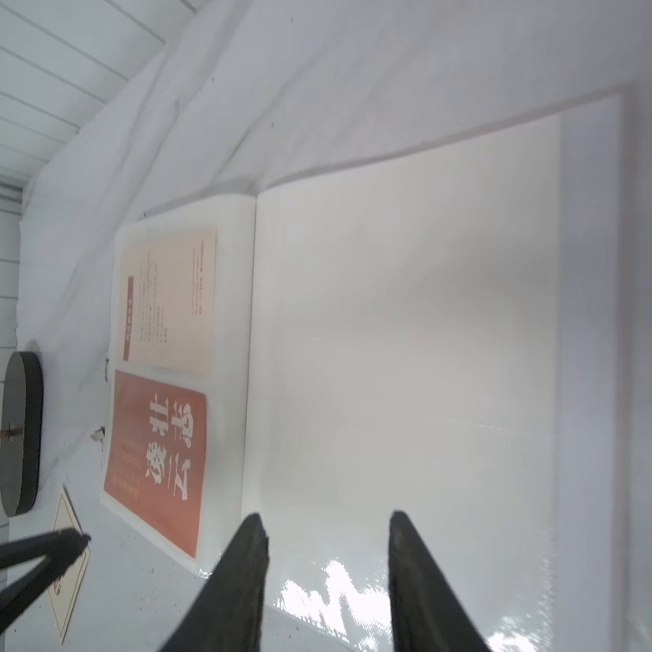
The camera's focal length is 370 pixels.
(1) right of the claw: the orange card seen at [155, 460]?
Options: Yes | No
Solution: No
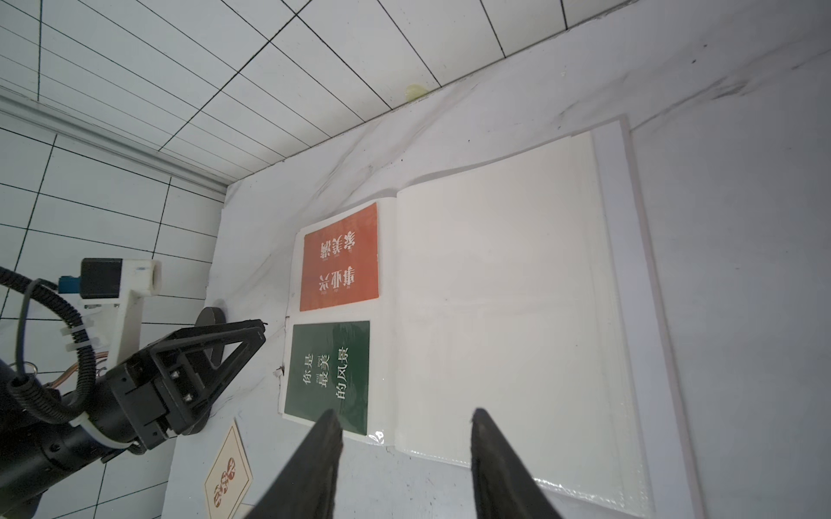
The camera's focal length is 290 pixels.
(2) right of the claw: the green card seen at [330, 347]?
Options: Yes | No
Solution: No
